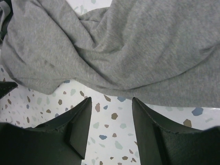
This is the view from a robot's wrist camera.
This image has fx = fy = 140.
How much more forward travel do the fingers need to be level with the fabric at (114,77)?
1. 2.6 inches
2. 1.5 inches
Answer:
1
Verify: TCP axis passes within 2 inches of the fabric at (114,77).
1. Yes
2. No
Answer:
1
